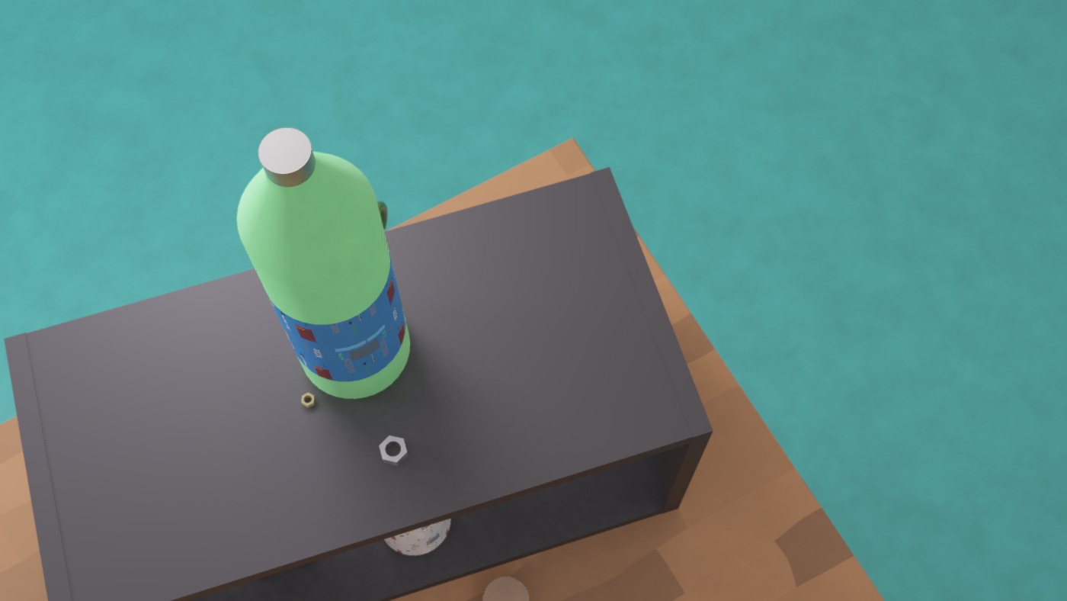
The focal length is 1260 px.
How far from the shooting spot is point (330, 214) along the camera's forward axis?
0.756 m

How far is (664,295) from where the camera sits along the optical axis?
1.296m

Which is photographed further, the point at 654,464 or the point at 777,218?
the point at 777,218

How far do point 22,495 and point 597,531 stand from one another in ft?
1.813

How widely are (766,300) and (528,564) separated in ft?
3.199

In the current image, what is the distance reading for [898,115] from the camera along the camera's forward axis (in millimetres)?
2186

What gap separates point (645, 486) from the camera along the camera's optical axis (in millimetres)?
1200

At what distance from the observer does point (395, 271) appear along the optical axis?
1.032 metres

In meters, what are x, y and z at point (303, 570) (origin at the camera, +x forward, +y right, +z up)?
(1.168, -0.213, -0.250)

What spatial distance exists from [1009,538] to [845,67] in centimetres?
85.2

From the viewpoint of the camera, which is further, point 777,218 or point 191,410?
point 777,218

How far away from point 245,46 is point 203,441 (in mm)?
1406

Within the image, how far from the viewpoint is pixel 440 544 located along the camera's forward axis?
117.8 centimetres

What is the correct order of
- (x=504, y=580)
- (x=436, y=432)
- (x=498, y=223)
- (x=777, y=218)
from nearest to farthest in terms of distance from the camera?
(x=436, y=432), (x=498, y=223), (x=504, y=580), (x=777, y=218)

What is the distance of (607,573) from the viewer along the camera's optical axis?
1185 millimetres

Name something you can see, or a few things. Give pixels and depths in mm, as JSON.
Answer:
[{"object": "nut", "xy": [388, 444], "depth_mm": 967}]

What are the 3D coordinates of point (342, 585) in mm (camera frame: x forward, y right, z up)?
(1163, -176, -262)

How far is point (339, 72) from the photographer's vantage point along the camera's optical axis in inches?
87.33
